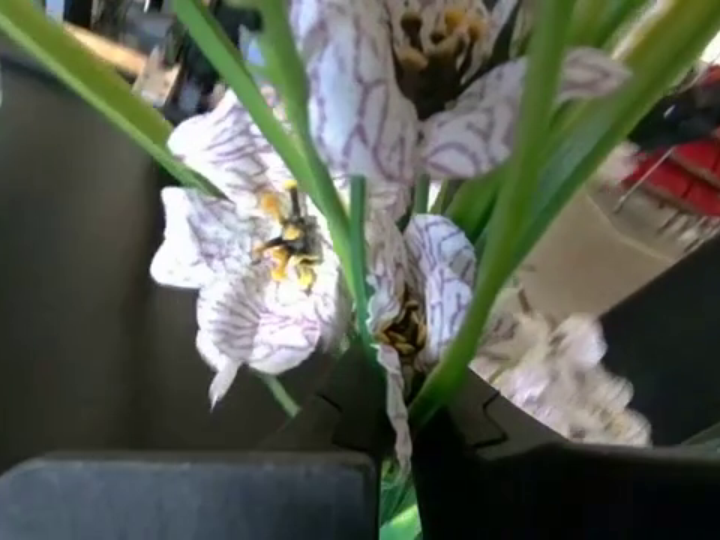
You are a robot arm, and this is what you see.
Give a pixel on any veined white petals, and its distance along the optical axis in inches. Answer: <258, 285>, 4 inches
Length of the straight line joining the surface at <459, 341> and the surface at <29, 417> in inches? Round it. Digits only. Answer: 16
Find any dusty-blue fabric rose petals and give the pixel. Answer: No dusty-blue fabric rose petals visible
